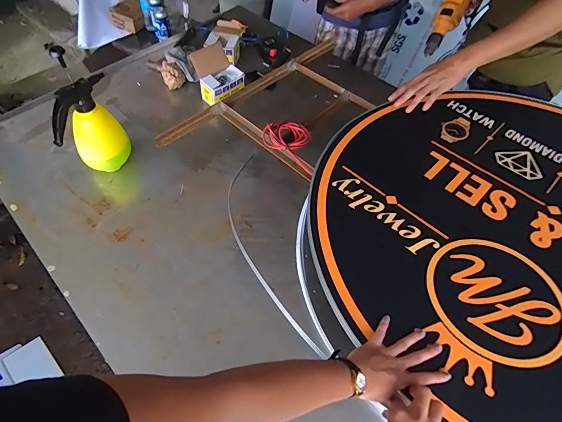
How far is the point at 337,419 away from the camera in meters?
0.680

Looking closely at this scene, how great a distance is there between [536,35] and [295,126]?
22.40 inches

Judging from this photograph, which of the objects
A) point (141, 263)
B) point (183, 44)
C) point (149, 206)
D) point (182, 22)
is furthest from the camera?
point (182, 22)

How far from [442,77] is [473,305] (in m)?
0.569

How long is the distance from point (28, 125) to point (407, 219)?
3.936 feet

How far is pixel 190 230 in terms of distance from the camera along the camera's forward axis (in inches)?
33.92

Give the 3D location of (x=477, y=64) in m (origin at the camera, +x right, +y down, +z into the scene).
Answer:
(0.470, -0.356, 0.885)

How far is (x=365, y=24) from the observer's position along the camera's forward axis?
53.04 inches

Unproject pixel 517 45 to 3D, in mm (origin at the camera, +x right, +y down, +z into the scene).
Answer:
(541, -383, 854)

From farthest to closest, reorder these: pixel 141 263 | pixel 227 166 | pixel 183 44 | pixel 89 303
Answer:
1. pixel 183 44
2. pixel 227 166
3. pixel 141 263
4. pixel 89 303

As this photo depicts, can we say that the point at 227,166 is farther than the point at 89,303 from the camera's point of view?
Yes

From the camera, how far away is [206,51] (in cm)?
114.6

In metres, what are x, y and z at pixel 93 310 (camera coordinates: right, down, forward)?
(-0.418, 0.221, 0.713)

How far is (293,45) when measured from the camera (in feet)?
4.544

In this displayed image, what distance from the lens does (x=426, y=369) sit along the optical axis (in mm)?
575

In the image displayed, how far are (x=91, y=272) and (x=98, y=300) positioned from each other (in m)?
0.085

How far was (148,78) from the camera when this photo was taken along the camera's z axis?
4.026ft

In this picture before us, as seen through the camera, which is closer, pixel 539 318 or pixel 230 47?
pixel 539 318

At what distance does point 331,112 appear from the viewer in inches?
41.14

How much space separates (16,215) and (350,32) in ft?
4.517

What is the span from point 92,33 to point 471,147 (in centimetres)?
179.2

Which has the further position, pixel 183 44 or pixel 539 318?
pixel 183 44

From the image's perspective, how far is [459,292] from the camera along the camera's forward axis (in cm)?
67.0
